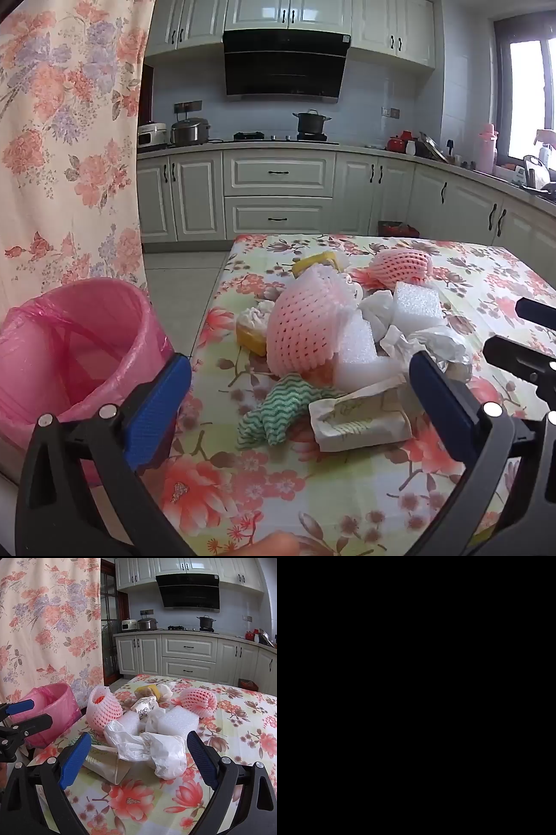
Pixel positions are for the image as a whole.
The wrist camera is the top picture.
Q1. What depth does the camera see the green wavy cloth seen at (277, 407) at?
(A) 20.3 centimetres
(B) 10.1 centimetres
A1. (A) 20.3 centimetres

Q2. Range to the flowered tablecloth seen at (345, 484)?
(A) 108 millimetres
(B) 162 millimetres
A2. (B) 162 millimetres

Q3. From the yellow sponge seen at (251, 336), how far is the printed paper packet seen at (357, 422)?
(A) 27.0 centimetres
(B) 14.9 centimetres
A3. (B) 14.9 centimetres

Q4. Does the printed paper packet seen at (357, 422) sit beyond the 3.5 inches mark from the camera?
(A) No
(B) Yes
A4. (B) Yes

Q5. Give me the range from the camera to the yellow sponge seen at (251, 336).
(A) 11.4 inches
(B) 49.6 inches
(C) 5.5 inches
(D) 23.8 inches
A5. (A) 11.4 inches

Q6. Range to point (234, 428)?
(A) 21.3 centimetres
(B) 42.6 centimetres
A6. (A) 21.3 centimetres

